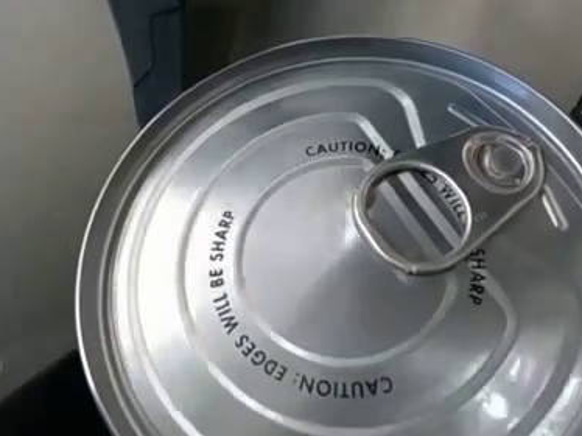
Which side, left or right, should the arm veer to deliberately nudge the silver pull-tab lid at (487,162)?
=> Right.
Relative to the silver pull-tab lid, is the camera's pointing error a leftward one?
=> Yes.
